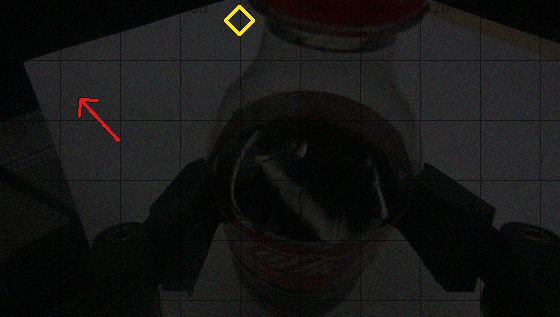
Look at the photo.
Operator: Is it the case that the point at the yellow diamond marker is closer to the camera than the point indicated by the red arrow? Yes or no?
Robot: no
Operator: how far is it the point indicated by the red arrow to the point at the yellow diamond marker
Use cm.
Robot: 23.1
